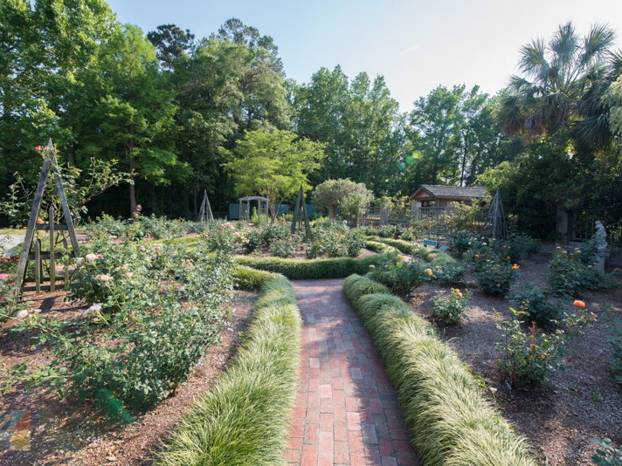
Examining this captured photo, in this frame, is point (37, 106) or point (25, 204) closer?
point (25, 204)

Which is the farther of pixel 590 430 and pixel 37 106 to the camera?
pixel 37 106

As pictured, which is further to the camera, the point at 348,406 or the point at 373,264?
the point at 373,264

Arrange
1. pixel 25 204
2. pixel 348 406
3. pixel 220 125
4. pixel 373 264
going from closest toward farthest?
pixel 348 406
pixel 25 204
pixel 373 264
pixel 220 125

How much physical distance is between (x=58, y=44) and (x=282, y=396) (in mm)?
23012

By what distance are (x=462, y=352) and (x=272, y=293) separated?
2842 millimetres

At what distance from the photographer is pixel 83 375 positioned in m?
2.12

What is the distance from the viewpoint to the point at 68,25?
1719 centimetres

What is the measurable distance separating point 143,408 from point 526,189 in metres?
12.1

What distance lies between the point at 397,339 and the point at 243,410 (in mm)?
1737

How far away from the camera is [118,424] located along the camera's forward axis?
228 cm

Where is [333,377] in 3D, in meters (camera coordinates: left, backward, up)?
(-0.23, -3.07, -1.43)

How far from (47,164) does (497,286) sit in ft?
23.5

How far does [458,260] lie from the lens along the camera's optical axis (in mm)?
8397

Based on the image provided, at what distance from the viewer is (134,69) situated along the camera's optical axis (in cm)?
1921

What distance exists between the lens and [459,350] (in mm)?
3424

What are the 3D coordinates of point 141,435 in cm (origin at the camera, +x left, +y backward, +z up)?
(116, -221, -141)

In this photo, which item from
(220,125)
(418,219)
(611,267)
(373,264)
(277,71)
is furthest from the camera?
(277,71)

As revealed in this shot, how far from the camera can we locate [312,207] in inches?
1104

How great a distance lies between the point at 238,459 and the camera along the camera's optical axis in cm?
181

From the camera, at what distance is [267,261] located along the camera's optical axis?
7.14 meters

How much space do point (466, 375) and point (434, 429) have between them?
0.76 metres

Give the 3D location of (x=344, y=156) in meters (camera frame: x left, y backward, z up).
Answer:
(-3.48, -31.39, 7.75)
